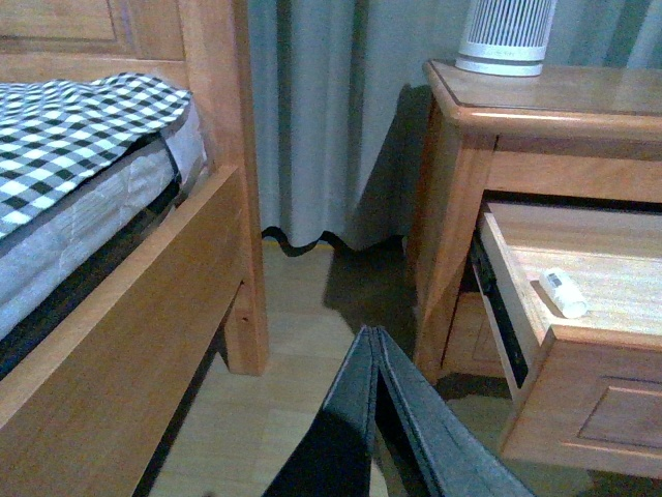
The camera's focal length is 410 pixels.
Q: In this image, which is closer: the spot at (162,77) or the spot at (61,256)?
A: The spot at (61,256)
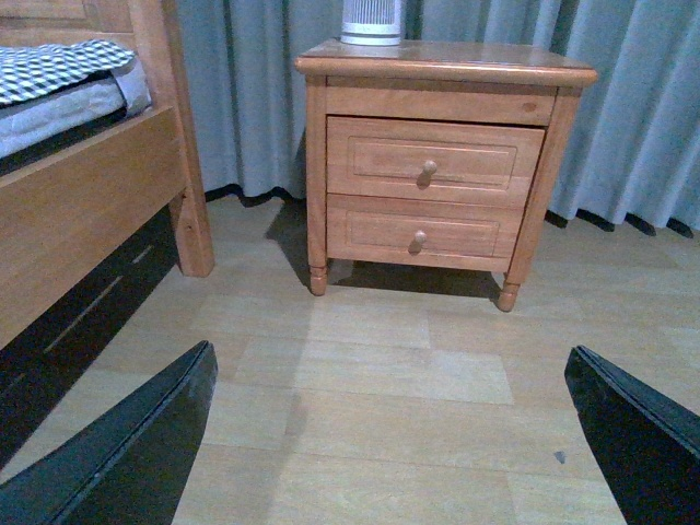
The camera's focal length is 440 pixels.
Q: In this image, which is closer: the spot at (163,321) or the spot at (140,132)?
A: The spot at (140,132)
